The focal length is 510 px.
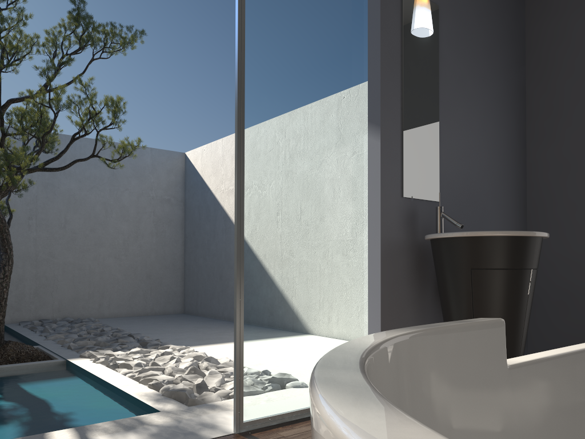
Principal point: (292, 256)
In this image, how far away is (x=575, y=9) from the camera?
367 centimetres

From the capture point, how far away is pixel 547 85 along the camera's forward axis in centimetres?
382

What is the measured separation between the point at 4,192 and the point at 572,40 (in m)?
4.66

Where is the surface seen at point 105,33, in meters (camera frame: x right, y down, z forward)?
(-1.59, -1.90, 4.30)

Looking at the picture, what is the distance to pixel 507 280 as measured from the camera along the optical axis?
2562 millimetres

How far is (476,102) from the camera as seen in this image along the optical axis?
3.53 metres

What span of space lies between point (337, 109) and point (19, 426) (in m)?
2.44

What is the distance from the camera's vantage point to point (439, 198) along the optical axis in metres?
3.06

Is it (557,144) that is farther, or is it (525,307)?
(557,144)

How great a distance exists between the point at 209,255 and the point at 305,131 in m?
5.45

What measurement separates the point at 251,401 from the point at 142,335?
3469mm

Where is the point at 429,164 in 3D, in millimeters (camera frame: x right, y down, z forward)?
(863, -577, 3175)

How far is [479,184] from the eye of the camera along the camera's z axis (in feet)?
11.6

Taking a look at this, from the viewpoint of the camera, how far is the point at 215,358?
14.5 ft

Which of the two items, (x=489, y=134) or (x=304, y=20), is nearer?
(x=304, y=20)

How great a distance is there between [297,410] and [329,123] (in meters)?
1.57

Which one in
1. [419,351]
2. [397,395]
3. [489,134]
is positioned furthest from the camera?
[489,134]

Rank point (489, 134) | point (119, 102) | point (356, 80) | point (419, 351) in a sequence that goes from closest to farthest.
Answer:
point (419, 351) → point (356, 80) → point (489, 134) → point (119, 102)

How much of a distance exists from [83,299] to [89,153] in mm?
2224

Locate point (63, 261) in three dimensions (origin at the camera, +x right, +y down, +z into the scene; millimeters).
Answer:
(-3374, 79, 7451)

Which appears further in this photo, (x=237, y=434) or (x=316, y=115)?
(x=316, y=115)

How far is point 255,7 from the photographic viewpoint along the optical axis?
2.53m

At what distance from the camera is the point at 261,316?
2.52 meters
